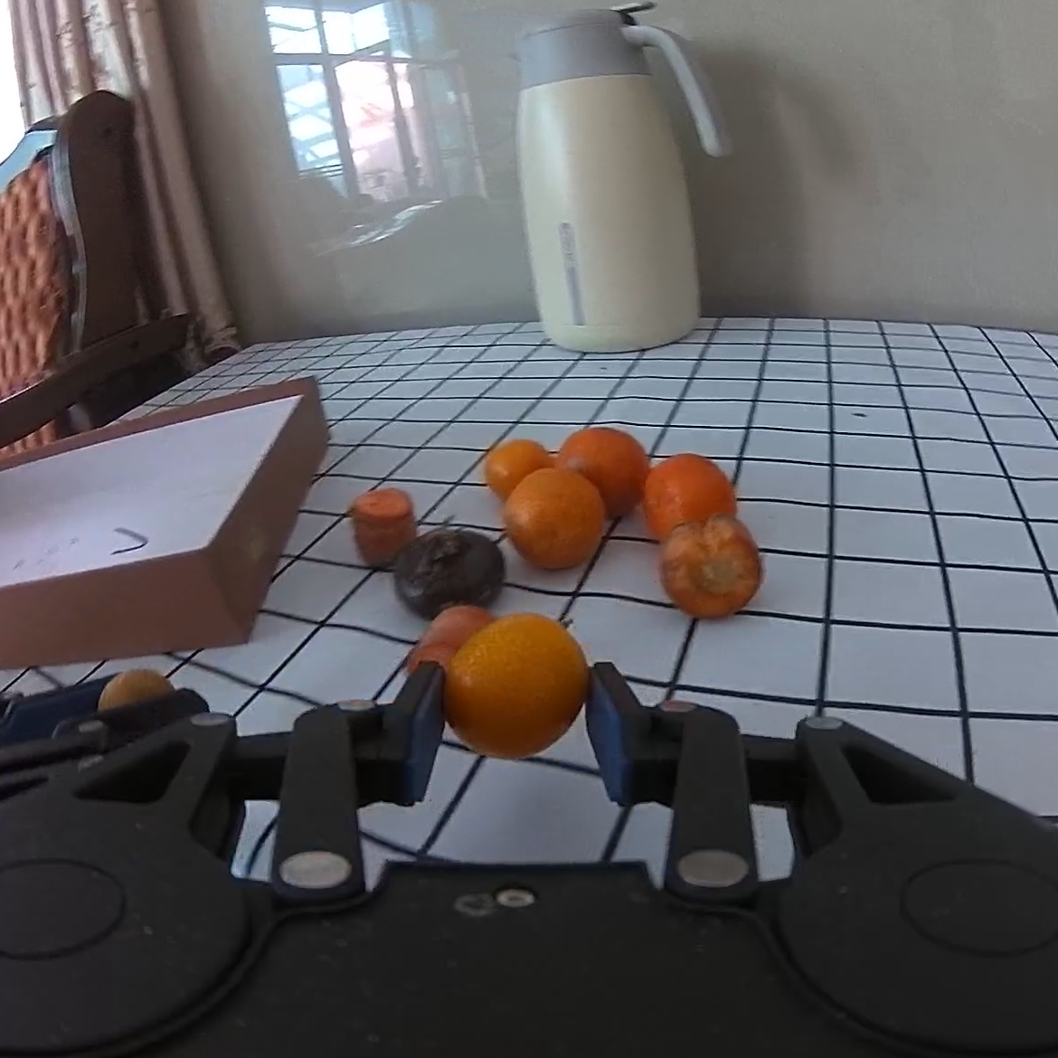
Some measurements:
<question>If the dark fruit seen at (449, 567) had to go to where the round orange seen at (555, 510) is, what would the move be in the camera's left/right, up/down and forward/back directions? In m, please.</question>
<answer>0.039 m right / 0.021 m up / 0.011 m forward.</answer>
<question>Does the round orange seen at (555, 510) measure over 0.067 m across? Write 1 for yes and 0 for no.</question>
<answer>0</answer>
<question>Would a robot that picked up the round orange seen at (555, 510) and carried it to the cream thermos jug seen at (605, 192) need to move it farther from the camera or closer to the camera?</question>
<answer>Farther.</answer>
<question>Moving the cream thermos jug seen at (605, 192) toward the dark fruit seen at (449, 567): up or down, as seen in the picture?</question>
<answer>Down.</answer>
